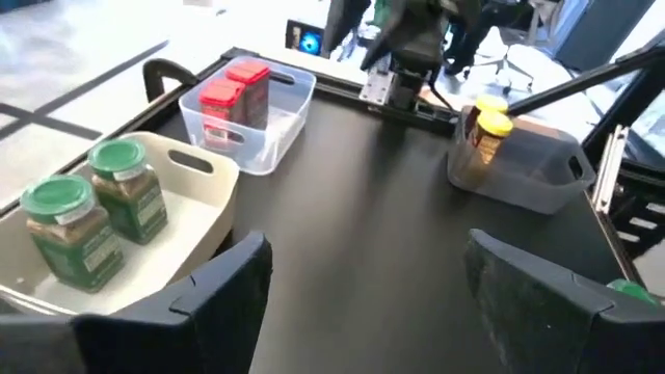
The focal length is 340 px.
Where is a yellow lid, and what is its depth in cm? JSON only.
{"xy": [495, 123], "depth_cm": 48.3}
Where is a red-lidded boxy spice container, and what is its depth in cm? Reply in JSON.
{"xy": [250, 72], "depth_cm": 51.5}
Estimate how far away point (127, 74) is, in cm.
222.5
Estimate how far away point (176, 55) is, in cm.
254.1
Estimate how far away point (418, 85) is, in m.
0.633
